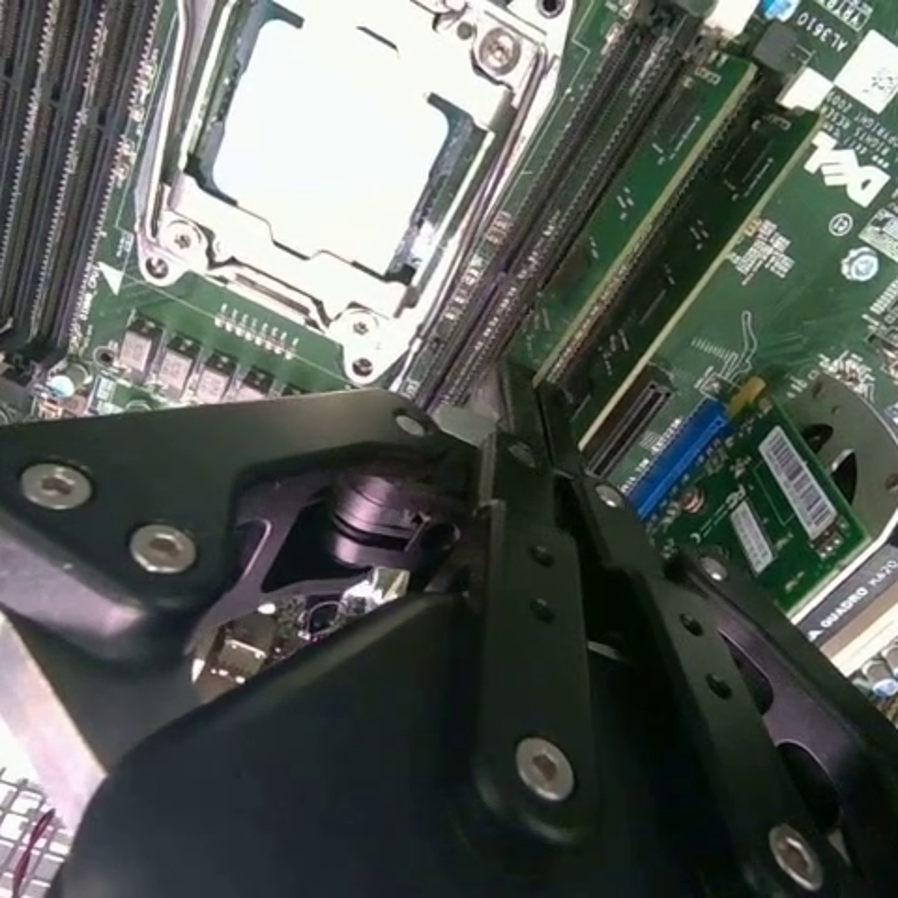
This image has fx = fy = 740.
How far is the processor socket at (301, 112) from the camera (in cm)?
15.6
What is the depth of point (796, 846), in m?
0.068
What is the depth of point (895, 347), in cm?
18.5
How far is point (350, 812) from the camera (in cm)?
6.1
